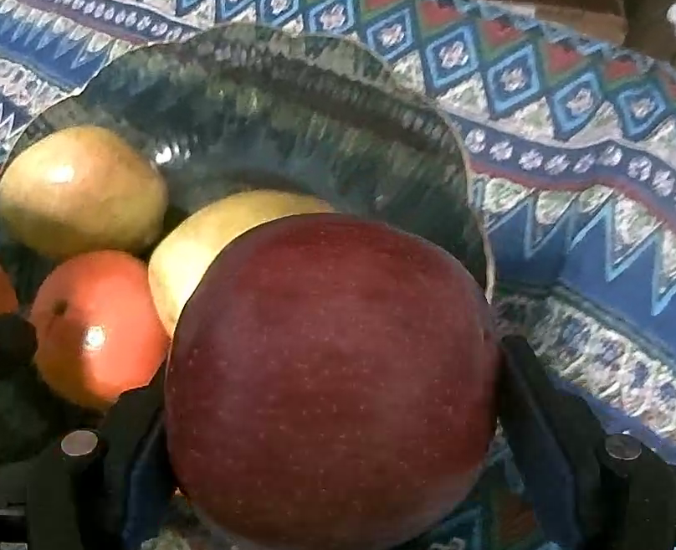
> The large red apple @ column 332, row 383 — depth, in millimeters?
Depth: 84 millimeters.
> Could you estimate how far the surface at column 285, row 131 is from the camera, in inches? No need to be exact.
About 10 inches.
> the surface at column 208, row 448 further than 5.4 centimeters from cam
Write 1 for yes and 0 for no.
1
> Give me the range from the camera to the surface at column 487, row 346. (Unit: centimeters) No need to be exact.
The camera is 10 centimeters from the surface at column 487, row 346.
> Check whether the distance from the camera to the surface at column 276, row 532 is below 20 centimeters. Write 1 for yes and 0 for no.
1
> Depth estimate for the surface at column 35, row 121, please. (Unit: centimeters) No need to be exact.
23 centimeters from the camera.
